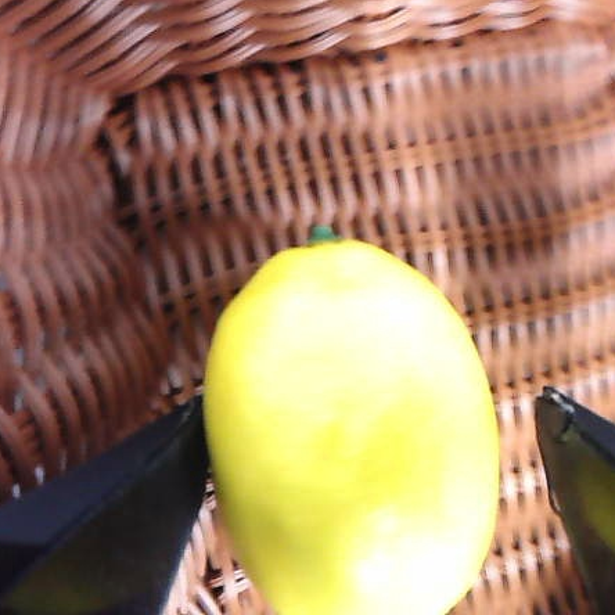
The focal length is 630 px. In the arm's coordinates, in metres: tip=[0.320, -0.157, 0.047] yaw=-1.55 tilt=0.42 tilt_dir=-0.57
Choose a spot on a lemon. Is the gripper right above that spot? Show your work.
Lemon: pixel (353, 428)
Spot straight below the gripper: (377, 410)
Error right in the picture ≈ -0.010 m
Error up in the picture ≈ 0.002 m
Picture right, in the arm's axes = (cos(yaw), sin(yaw)) = (cos(-1.55), sin(-1.55)) = (0.021, -1.000)
Picture up, in the arm's axes = (-sin(yaw), cos(yaw)) = (1.000, 0.021)
Move = error right * picture right + error up * picture up = -0.010 * (0.021, -1.000) + 0.002 * (1.000, 0.021) = (0.002, 0.010) m
New position = tip + move = (0.320, -0.157) + (0.002, 0.010) = (0.322, -0.147) m
Length of the move = sqrt(0.002^2 + 0.010^2) = 0.010 m
Lined up (within 0.02 m)? 0.010 < 0.02, so yes
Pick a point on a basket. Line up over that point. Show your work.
Basket: pixel (382, 117)
Spot straight below the gripper: (377, 410)
Error right in the picture ≈ 0.009 m
Error up in the picture ≈ 0.070 m
Picture right, in the arm's axes = (cos(yaw), sin(yaw)) = (cos(-1.55), sin(-1.55)) = (0.021, -1.000)
Picture up, in the arm's axes = (-sin(yaw), cos(yaw)) = (1.000, 0.021)
Move = error right * picture right + error up * picture up = 0.009 * (0.021, -1.000) + 0.070 * (1.000, 0.021) = (0.070, -0.008) m
New position = tip + move = (0.320, -0.157) + (0.070, -0.008) = (0.390, -0.165) m
Length of the move = sqrt(0.070^2 + (-0.008)^2) = 0.070 m
Lined up to begin with (within 0.02 m)? 0.070 >= 0.02, so no
